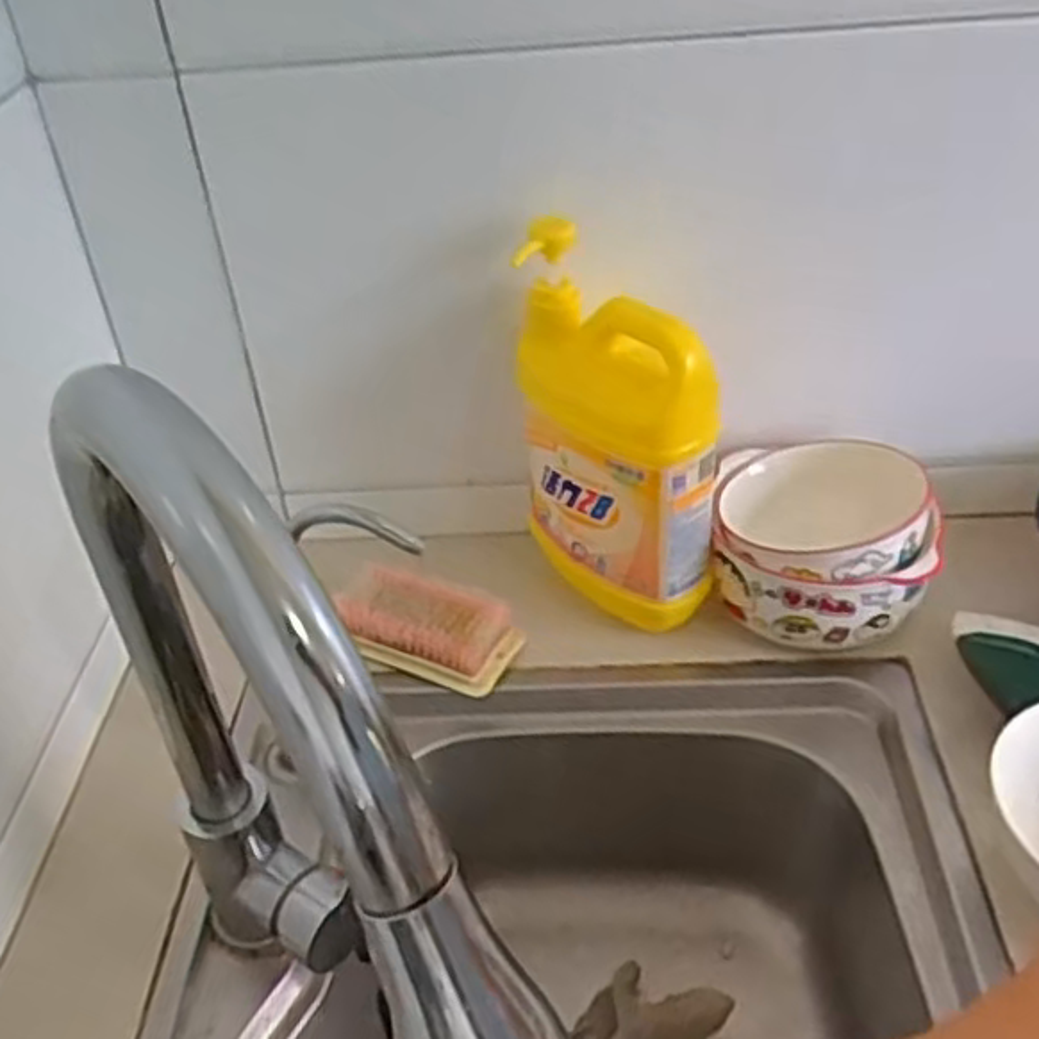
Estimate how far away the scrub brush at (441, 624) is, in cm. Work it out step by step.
Edge pixels: (339, 594), (515, 659)
Physical size across the line of sight ≈ 12.4 cm
Apparent size = √((515 − 339)² + (659 − 594)²) = 188 px
Focal length ≈ 1100 px
Depth = focal length × physical size ÷ apparent size = 1100 × 12.4 ÷ 188 = 72.6 cm
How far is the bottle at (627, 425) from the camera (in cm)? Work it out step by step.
Edge pixels: (570, 221), (585, 598)
Physical size across the line of sight ≈ 23.5 cm
Apparent size = √((585 − 570)² + (598 − 221)²) = 377 px
Depth = focal length × physical size ÷ apparent size = 1100 × 23.5 ÷ 377 = 68.6 cm
